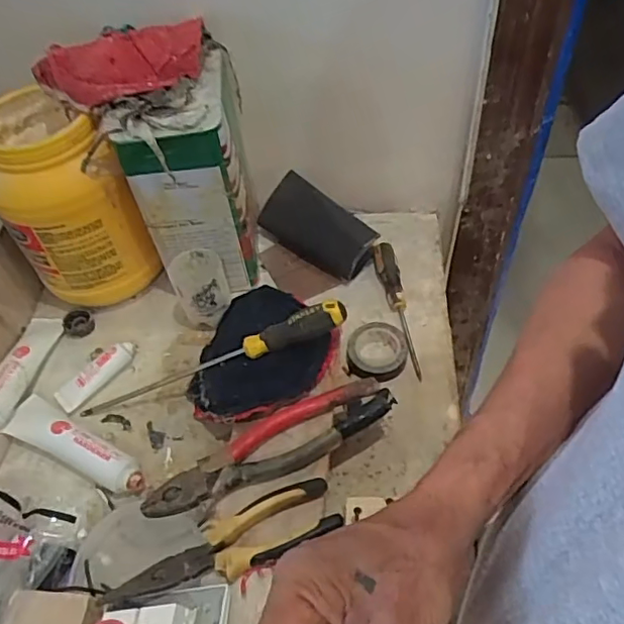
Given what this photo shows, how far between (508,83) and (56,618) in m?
0.682

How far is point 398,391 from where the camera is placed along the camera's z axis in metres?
0.600

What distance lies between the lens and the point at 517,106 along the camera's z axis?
667 millimetres

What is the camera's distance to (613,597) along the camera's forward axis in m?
0.217

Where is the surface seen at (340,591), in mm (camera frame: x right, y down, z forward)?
(14, 131, 272)

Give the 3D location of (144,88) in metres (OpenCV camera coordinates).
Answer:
(-0.163, -0.218, 0.561)

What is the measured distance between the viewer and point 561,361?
1.168 feet

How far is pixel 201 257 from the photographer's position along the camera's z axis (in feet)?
2.139

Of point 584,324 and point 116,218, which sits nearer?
point 584,324

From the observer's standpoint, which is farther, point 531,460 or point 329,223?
point 329,223

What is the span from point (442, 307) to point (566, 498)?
415mm

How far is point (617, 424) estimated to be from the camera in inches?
9.34

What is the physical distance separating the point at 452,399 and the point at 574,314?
0.236m

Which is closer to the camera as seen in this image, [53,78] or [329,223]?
[53,78]

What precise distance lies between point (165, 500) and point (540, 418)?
0.315 m

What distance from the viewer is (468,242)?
834 millimetres

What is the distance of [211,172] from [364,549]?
398mm

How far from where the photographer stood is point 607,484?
238 mm

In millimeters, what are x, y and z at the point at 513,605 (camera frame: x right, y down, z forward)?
(98, 142, 280)

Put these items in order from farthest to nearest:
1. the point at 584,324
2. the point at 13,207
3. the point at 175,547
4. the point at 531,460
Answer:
1. the point at 13,207
2. the point at 175,547
3. the point at 584,324
4. the point at 531,460

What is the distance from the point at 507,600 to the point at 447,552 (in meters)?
0.039

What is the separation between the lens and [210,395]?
0.571 m

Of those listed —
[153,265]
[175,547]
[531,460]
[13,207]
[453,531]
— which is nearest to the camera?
[453,531]
